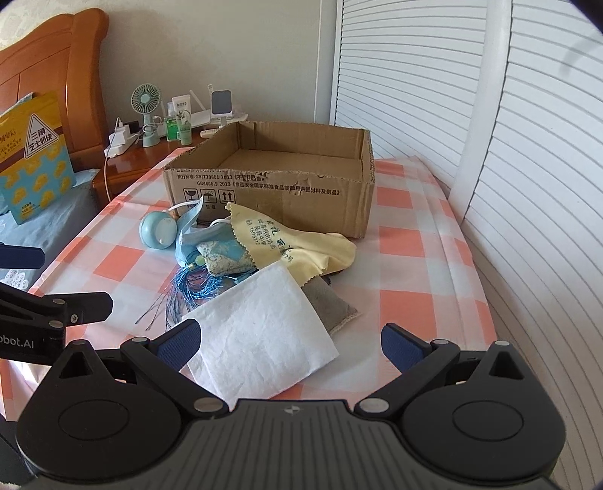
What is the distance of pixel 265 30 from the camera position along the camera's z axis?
0.762 m

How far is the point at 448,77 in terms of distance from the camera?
39.0cm

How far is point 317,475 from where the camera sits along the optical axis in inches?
1.59

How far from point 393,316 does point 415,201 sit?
0.760ft

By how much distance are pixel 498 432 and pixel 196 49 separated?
1.128 metres

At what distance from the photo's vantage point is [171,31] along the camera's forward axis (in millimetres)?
676

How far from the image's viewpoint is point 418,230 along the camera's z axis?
1.129 ft

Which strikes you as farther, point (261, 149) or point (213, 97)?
point (213, 97)

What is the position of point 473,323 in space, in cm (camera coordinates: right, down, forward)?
(17.4, 6.4, 23.0)

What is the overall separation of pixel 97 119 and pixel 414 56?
2.996 feet

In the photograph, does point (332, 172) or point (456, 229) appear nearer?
point (456, 229)

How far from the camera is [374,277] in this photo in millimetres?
282

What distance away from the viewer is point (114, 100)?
776 millimetres

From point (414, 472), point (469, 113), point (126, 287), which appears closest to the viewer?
point (414, 472)

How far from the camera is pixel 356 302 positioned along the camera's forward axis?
25.8 cm

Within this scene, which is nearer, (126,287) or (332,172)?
(126,287)

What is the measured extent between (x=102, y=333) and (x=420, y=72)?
701mm

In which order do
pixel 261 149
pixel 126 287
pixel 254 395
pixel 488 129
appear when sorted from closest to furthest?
pixel 254 395 → pixel 126 287 → pixel 488 129 → pixel 261 149

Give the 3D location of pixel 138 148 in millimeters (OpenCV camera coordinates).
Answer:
(-506, -356, 761)

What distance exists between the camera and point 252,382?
0.187 m

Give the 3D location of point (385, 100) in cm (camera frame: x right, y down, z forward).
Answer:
(23.8, -41.4, 62.8)

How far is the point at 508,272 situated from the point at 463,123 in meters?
0.271

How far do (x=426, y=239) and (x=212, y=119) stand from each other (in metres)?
0.829
